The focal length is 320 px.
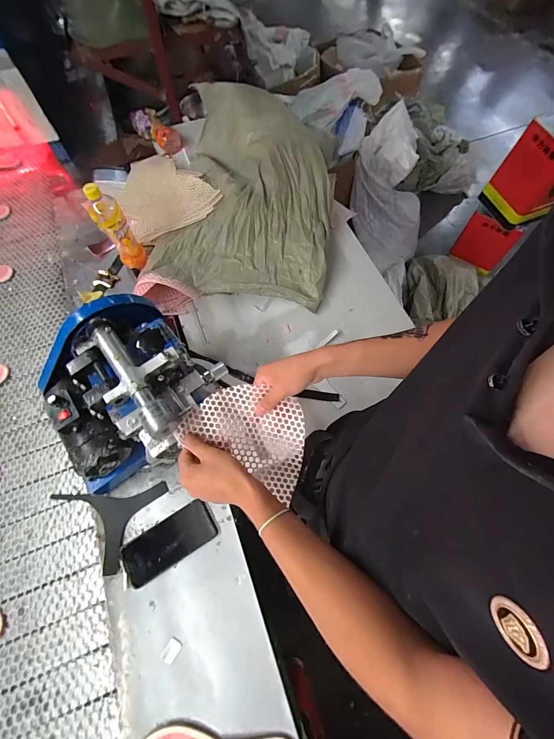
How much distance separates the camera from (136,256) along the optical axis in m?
0.819

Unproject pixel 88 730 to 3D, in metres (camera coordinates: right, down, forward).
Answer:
(-0.302, 0.578, 0.507)

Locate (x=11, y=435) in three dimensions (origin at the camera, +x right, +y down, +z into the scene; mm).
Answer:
(-581, 145, 694)

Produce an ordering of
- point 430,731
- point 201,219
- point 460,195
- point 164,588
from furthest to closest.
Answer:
point 460,195
point 201,219
point 164,588
point 430,731

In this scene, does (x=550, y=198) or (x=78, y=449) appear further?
(x=550, y=198)

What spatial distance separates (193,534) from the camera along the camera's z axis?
59.1 centimetres

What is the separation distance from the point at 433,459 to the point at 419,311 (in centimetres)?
123.7

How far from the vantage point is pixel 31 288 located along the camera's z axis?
0.842m

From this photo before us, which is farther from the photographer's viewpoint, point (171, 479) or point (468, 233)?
point (468, 233)

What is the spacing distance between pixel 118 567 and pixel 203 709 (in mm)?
255

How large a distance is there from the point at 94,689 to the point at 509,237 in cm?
210.0

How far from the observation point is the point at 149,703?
1.628 ft

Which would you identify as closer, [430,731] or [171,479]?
[430,731]

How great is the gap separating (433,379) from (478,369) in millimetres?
50

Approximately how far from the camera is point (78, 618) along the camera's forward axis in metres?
0.564

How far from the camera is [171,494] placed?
623 mm

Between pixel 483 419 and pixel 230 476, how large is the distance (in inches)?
11.38

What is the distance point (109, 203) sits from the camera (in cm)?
71.7

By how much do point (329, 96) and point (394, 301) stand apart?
39.37 inches

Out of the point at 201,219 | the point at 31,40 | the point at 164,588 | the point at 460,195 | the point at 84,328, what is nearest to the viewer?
the point at 84,328

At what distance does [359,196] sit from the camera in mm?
1545

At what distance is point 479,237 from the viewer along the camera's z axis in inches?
61.54

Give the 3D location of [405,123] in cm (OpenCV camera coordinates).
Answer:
(54.9, -104.7, 135.1)
